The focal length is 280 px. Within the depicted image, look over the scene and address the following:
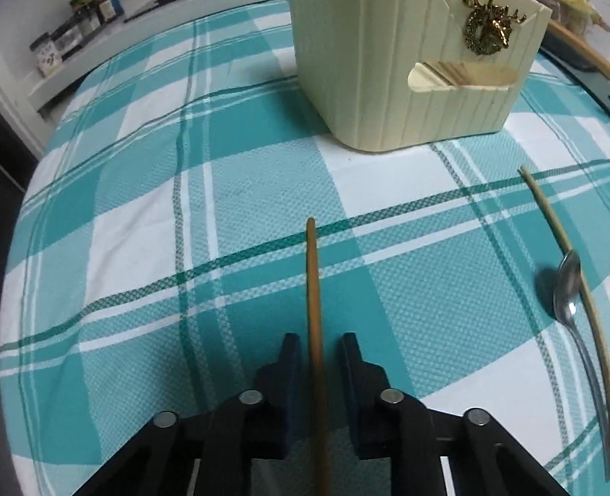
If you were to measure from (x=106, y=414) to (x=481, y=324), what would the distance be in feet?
0.686

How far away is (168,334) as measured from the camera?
0.130m

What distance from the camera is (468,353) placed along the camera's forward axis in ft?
0.372

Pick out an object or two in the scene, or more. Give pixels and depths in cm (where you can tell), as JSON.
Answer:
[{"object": "curved chopstick", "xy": [550, 214], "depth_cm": 14.1}, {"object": "pale chopstick", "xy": [313, 287], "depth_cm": 13.6}, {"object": "metal spoon", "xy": [568, 287]}, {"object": "table", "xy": [136, 241], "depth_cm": 15.9}]

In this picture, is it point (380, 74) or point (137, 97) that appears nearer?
point (380, 74)

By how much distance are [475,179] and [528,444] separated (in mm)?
165

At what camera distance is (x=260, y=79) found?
0.233m

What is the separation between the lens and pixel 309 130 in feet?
0.621

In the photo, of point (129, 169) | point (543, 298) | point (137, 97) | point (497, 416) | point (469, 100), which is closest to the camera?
point (497, 416)

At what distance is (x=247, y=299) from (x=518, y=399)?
0.150 m

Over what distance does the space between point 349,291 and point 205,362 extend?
0.078 metres

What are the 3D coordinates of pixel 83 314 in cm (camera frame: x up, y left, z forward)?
(-3.9, 14.4, 13.9)

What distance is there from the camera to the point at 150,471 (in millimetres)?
44

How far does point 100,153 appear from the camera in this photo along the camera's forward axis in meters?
0.215

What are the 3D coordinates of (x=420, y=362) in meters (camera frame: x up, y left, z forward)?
(-0.052, -0.053, 0.115)

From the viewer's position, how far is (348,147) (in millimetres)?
179

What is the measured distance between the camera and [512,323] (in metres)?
0.116

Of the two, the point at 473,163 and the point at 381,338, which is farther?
the point at 473,163
